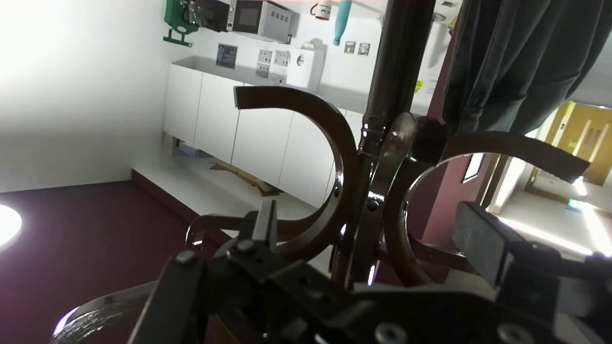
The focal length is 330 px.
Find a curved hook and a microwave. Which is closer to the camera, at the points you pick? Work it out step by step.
Curved hook: at (256, 97), depth ≈ 27.9 cm
Microwave: at (258, 18), depth ≈ 248.8 cm
Comparison: 27.9 < 248.8
Closer: curved hook
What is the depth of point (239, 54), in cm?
318.8
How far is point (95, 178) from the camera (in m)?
3.26
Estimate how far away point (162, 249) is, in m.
2.42
